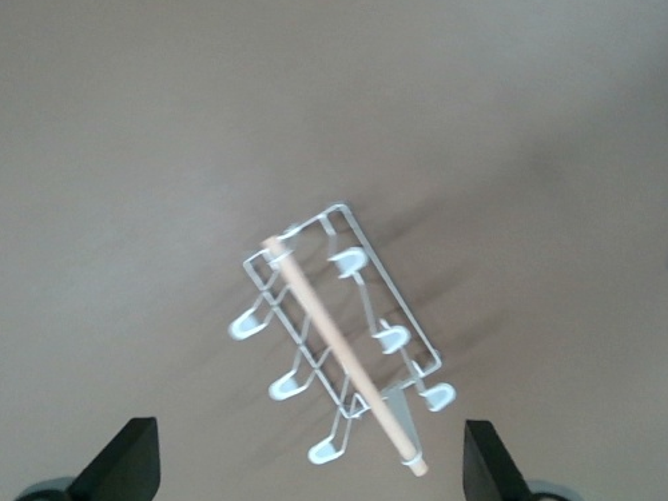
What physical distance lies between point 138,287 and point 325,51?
346 mm

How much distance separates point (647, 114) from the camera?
58.2 cm

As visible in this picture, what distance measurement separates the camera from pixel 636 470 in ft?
2.115

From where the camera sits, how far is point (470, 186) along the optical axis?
0.594 metres

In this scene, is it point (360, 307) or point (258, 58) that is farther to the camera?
point (360, 307)

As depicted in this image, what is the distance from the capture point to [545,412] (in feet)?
2.077

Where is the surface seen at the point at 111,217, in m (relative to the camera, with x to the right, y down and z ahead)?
(-0.256, -0.038, 0.600)

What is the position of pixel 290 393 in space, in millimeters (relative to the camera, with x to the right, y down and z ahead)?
(-39, 129, 466)

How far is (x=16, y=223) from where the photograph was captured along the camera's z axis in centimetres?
60.1

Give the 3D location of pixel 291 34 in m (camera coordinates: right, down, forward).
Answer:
(-0.046, -0.238, 0.571)

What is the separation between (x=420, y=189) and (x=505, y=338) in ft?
0.686

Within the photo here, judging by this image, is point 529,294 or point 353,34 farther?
point 529,294

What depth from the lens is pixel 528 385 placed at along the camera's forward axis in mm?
628

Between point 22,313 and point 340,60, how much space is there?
1.555 ft

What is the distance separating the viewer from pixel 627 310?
61.4 cm

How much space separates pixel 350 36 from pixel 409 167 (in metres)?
0.158

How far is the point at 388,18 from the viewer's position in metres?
0.568

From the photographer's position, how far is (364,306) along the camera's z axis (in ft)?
2.012

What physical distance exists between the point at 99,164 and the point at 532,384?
574mm

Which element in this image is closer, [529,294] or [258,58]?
[258,58]

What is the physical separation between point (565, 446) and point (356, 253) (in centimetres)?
41.5
